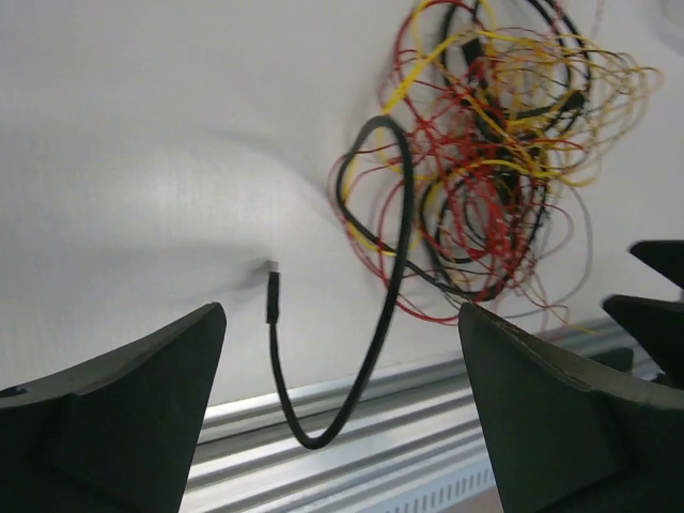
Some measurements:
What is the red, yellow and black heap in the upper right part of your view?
A tangle of wires and cables

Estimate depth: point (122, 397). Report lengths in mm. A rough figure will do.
82

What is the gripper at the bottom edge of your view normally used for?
Grasping and holding objects

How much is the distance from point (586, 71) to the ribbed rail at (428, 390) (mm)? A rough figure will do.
366

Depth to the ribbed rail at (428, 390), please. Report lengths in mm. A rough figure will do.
395

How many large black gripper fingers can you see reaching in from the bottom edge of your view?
There are two large black gripper fingers.

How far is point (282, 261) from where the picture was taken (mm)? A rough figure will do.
302

